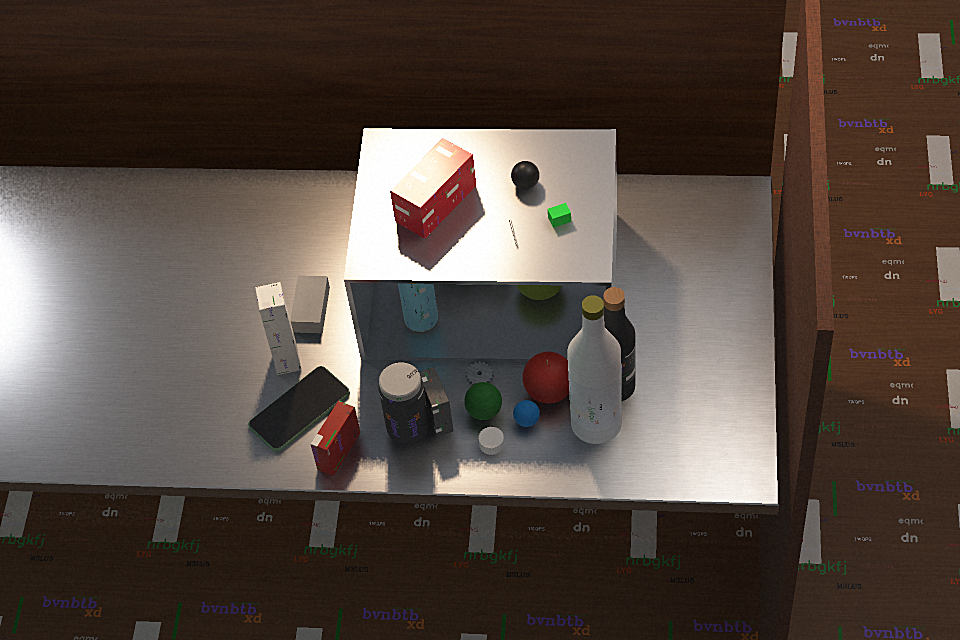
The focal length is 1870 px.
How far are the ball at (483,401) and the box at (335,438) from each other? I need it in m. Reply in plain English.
Best guess: 0.23 m.

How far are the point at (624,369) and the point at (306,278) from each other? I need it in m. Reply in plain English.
Best guess: 0.55 m.

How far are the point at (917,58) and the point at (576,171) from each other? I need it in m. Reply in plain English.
Best guess: 1.70 m.

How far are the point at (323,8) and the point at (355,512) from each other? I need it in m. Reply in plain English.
Best guess: 1.08 m.

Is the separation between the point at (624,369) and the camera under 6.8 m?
Yes.

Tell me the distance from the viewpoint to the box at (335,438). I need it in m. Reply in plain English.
Roughly 2.72 m from the viewpoint.

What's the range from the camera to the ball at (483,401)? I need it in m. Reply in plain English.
2.77 m.

